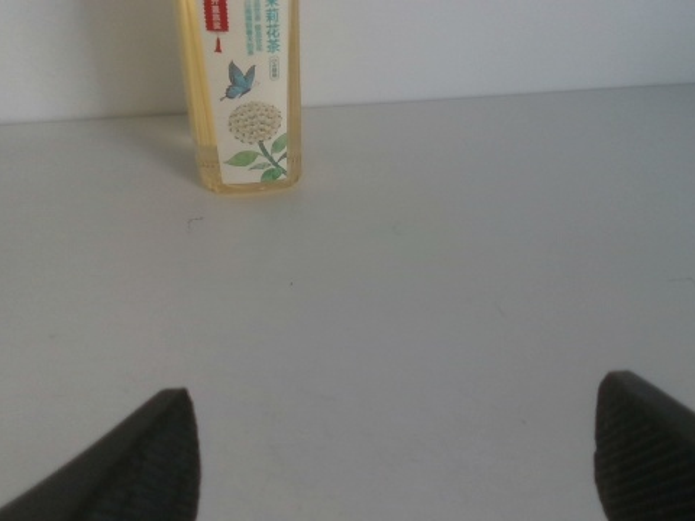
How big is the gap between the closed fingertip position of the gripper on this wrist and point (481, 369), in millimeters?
193

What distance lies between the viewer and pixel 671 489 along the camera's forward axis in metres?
0.09

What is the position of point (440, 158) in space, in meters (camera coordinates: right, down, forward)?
(0.065, -0.072, 0.456)

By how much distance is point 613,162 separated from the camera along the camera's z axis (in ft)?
1.54

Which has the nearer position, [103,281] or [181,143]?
[103,281]

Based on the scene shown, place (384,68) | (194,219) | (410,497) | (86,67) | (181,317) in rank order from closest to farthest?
(410,497)
(181,317)
(194,219)
(86,67)
(384,68)

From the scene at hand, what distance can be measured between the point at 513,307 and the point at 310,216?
0.434 feet

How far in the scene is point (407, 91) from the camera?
0.50 metres

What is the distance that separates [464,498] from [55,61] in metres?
0.36

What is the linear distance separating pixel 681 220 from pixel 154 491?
400mm

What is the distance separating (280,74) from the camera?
13.78 inches

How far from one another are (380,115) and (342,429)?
28.7 cm

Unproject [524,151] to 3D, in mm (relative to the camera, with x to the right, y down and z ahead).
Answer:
(130, -80, 475)

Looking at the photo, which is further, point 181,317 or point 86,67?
point 86,67

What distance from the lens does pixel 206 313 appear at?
32.6 cm

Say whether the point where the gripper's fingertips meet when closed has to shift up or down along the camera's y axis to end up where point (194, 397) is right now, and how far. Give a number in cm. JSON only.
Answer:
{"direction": "down", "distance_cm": 2.8}

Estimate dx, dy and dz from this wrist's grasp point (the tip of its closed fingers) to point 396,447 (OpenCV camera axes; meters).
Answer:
(0.010, 0.046, 0.149)

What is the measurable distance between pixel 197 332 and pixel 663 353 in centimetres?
22.8

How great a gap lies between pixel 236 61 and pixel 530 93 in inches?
10.90

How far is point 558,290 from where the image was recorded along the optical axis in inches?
13.91

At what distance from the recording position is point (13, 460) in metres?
0.26

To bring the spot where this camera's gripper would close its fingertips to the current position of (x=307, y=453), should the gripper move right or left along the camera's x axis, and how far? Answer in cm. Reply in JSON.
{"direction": "left", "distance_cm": 2.6}

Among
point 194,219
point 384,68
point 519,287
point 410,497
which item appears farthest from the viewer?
point 384,68

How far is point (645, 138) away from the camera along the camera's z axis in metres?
0.50

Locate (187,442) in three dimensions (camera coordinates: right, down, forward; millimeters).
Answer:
(-27, 31, 115)

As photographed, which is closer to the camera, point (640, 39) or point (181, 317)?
point (181, 317)

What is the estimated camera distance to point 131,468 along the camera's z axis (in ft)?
0.30
